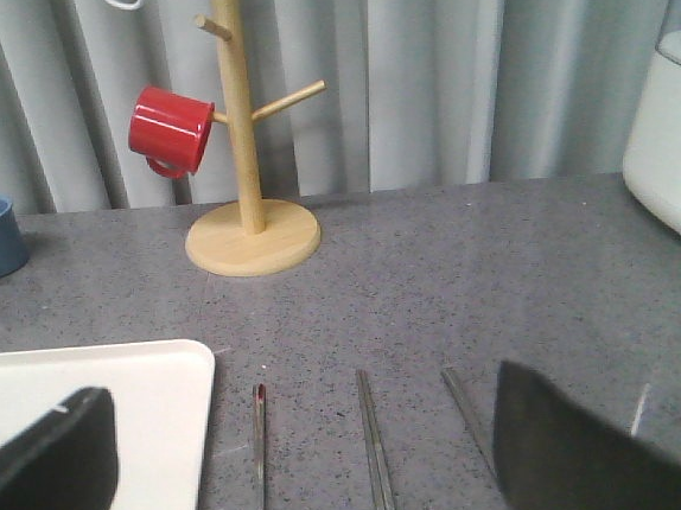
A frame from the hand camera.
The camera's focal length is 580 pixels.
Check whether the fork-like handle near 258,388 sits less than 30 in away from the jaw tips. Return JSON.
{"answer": true}
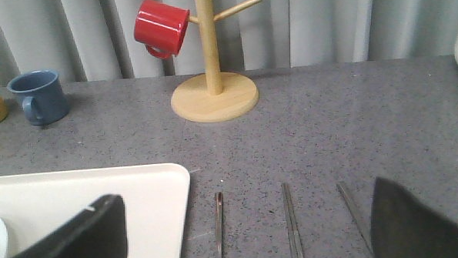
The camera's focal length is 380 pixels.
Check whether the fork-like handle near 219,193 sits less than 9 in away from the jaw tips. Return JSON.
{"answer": false}
